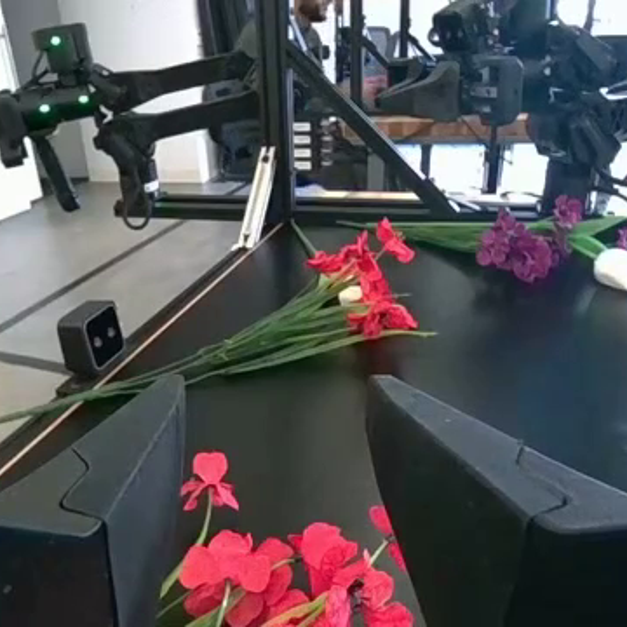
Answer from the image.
<question>Teleop check — nudging the hand 0.1 m forward, would it still be short of the red bloom located at (209, 462)?
A. No B. Yes</question>
<answer>B</answer>
<question>wrist camera: gripper needs up or down to point at the red bloom located at (209, 462)?
A. down B. up</question>
<answer>A</answer>
<question>From the wrist camera view, is the red bloom located at (209, 462) on the gripper's left side?
A. Yes B. No</question>
<answer>A</answer>
